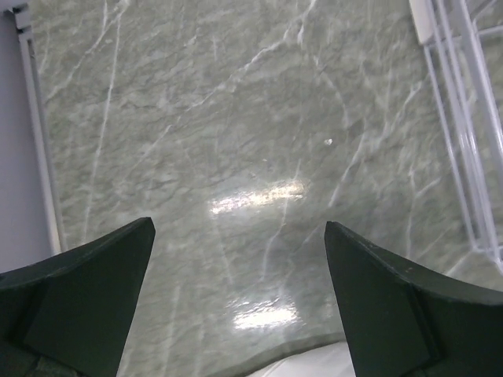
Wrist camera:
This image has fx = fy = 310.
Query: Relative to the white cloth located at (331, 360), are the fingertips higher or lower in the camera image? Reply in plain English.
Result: In the camera image, the fingertips appear higher than the white cloth located at (331, 360).
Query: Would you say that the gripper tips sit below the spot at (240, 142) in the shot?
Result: Yes.
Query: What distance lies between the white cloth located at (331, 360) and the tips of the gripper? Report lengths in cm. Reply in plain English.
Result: Around 20.9 centimetres, I'd say.
